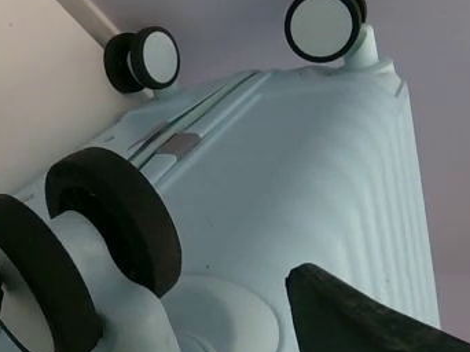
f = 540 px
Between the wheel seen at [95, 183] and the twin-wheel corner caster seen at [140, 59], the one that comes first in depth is the wheel.
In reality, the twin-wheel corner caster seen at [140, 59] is 0.048 m wide.
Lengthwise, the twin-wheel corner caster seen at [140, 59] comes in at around 0.068 m.
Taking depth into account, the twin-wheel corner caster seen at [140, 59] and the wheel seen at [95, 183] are 0.330 m apart.
